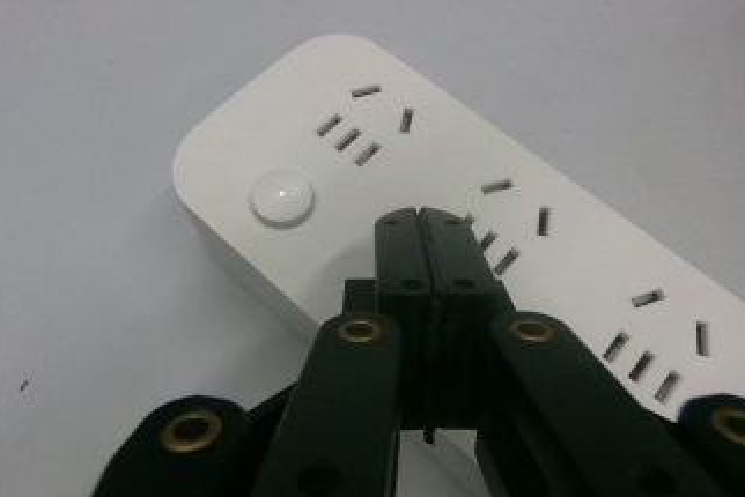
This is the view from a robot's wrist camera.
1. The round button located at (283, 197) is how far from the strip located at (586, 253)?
around 7.1 cm
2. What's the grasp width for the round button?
around 1.4 cm
